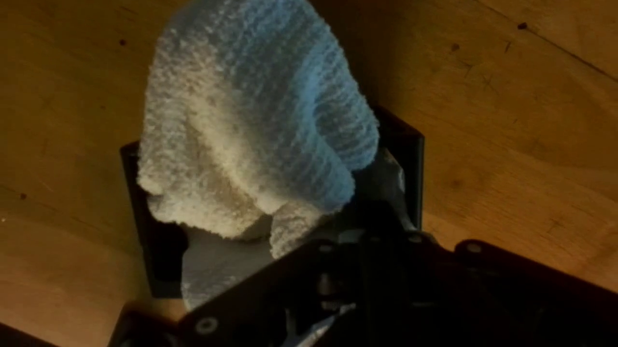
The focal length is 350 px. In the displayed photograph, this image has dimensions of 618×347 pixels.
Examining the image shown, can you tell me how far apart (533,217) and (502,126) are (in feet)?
0.276

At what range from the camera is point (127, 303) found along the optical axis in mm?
346

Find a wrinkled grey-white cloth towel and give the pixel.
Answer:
(251,125)

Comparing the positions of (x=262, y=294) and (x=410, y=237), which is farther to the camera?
(x=410, y=237)

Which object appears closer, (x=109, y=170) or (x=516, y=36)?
(x=516, y=36)

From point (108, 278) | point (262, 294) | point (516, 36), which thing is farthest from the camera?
point (108, 278)

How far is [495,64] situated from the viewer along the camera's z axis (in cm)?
25.8

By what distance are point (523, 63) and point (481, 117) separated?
0.151 feet

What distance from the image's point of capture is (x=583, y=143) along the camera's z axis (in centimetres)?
27.2

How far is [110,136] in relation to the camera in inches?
11.61

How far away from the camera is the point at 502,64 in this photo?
25.8 cm

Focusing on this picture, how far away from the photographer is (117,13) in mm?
265

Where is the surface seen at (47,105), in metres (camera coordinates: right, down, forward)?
(-0.216, -0.058, 0.290)

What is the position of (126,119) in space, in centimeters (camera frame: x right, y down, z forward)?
(-15.0, -4.6, 28.9)

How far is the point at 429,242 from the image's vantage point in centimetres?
12.8

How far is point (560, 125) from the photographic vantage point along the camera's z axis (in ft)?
0.882

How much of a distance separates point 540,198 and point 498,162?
48mm

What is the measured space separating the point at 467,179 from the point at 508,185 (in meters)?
0.033
